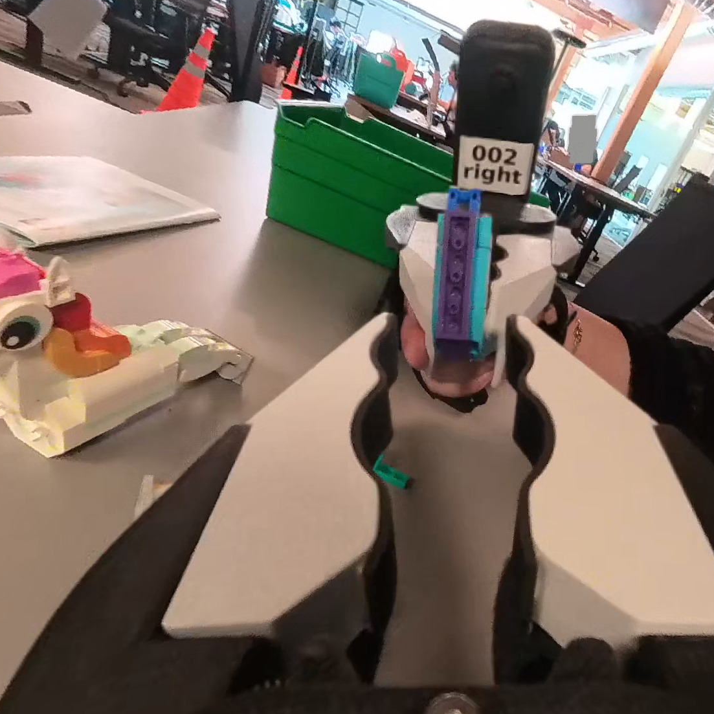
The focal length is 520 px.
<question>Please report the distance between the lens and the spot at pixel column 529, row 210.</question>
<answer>~26.6 centimeters.</answer>
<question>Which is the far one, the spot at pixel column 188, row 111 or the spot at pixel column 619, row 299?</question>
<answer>The spot at pixel column 619, row 299.</answer>
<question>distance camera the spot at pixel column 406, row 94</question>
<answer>~446.8 centimeters.</answer>
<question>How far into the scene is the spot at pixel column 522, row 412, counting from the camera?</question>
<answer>~10.2 centimeters.</answer>
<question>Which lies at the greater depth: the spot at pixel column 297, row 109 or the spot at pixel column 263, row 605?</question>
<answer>The spot at pixel column 297, row 109.</answer>
